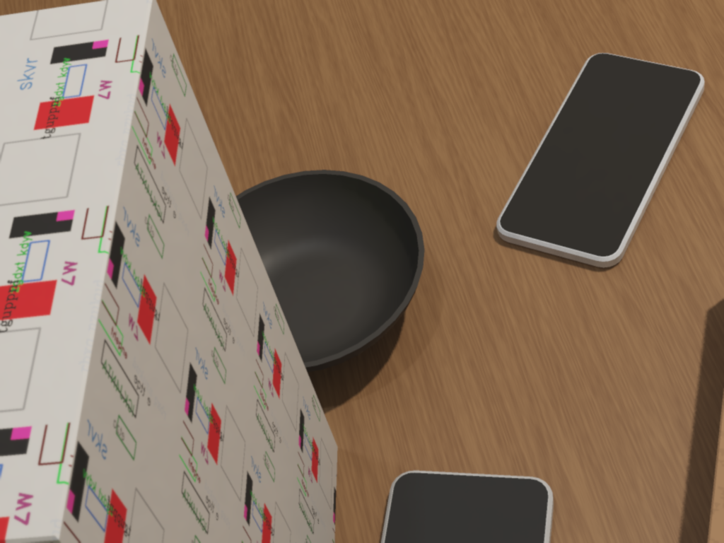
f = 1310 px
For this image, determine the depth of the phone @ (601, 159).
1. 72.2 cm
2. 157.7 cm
1
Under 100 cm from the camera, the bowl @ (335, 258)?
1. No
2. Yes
2
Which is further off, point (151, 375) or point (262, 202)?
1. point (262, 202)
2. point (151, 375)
1
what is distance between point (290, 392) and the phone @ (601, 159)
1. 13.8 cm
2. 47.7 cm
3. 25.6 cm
3
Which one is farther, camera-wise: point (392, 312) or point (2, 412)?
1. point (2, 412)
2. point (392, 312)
2
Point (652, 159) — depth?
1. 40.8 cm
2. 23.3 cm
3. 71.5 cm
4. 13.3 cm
3
